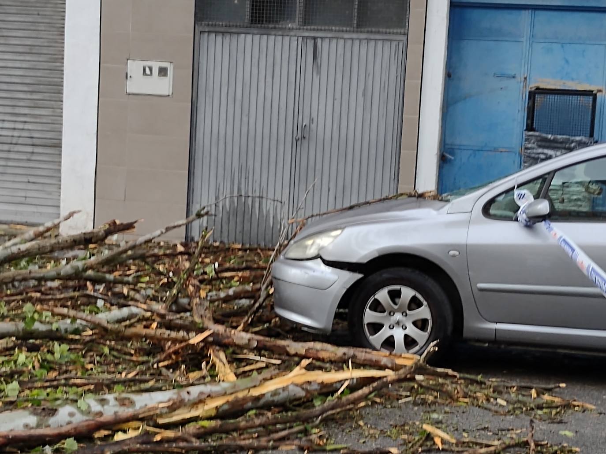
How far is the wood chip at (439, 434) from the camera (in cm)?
736.2
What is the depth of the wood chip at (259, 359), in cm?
883.3
